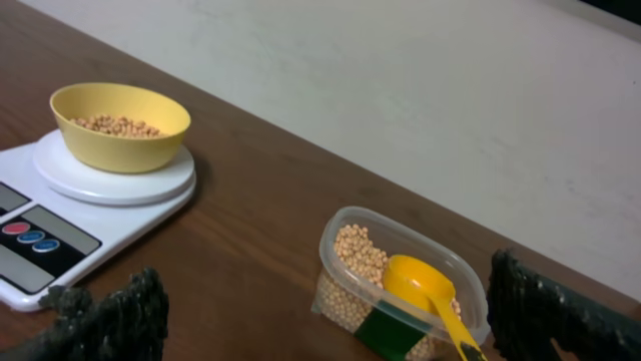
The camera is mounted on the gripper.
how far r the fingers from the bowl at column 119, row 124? about 12.9 inches
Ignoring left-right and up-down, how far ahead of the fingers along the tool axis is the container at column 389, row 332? about 4.6 inches
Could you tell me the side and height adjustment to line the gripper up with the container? right 2.3 inches, then down 6.0 inches
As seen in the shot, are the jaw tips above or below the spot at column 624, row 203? below
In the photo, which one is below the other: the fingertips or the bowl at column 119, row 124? the fingertips
